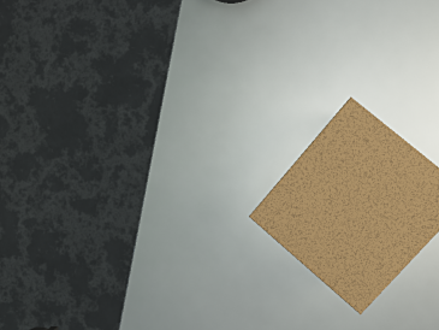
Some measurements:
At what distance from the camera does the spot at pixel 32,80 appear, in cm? Around 135.7 centimetres
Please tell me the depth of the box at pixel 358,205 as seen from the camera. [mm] Around 264 millimetres
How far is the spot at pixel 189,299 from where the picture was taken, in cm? Around 39.8 centimetres
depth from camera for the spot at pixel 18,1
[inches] Around 53.8 inches
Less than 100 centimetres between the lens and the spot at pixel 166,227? Yep
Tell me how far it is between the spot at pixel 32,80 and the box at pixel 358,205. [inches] Around 53.2 inches
